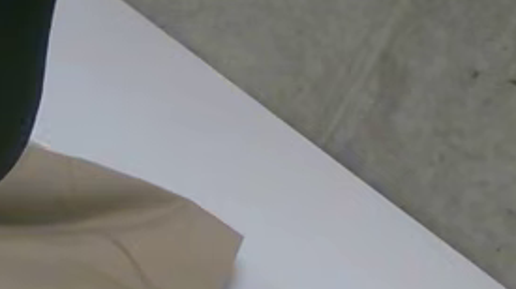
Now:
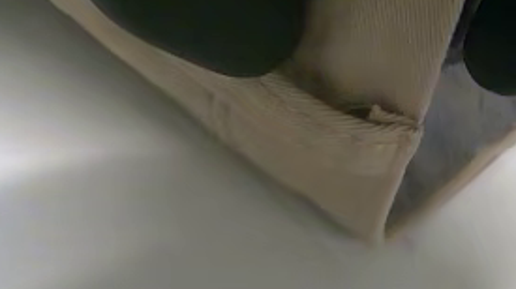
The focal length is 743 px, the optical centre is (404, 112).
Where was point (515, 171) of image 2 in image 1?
out of view
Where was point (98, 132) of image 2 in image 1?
out of view
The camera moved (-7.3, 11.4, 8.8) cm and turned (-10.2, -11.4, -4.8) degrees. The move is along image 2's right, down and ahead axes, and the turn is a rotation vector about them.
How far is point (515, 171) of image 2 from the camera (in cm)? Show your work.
Same point in image 1: out of view, so can't triangulate
Depth by eye ≈ 23.4 cm
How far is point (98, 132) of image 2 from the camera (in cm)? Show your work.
Same point in image 1: out of view, so can't triangulate
Depth by eye ≈ 16.1 cm
